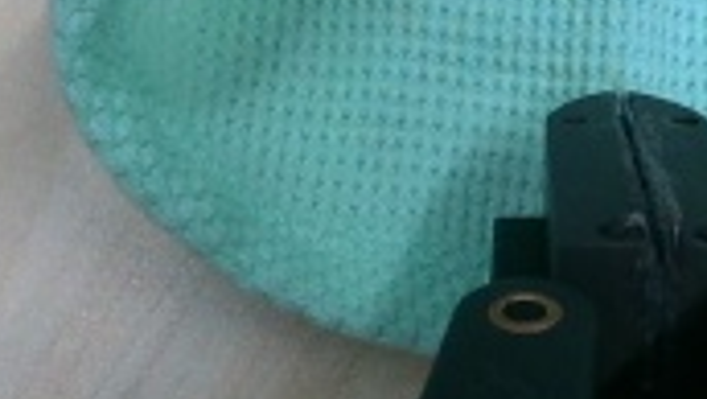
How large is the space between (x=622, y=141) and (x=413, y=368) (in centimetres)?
3.3

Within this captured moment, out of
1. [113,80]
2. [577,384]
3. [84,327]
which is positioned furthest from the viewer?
[84,327]

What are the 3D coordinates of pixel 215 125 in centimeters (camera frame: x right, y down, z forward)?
(-1.4, -0.8, 9.9)

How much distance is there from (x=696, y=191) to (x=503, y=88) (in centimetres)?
3.0

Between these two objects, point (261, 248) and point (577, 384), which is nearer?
point (577, 384)

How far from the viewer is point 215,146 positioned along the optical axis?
4.07 inches

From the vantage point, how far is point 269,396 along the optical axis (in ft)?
0.364

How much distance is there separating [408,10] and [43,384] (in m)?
0.062

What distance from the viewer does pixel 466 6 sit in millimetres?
113

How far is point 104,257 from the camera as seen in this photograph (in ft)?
0.383

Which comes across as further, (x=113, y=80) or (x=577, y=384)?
(x=113, y=80)

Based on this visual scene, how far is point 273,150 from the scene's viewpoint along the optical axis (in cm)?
10.3

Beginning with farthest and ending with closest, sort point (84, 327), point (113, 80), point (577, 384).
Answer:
point (84, 327) > point (113, 80) > point (577, 384)

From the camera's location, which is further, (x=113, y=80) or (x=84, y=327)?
(x=84, y=327)

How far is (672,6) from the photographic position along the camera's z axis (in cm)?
11.1

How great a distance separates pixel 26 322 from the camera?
11.6 centimetres

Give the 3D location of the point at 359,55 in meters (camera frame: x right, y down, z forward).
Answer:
(0.001, -0.018, 0.112)

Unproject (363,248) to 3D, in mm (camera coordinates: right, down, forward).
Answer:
(2, 6, 109)

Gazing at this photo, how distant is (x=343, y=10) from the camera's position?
0.350 feet

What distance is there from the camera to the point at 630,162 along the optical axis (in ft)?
0.273
